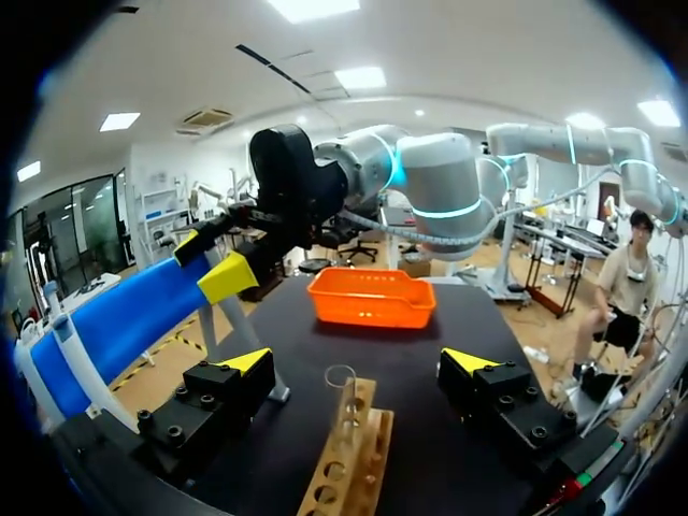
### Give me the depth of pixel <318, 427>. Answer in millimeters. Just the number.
280

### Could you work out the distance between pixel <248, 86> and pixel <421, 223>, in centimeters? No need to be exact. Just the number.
333

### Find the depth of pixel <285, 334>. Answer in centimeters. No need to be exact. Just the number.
50

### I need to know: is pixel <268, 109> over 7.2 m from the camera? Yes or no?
No

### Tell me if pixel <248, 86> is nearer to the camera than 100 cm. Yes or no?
No

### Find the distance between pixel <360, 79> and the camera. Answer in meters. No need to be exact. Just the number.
2.25

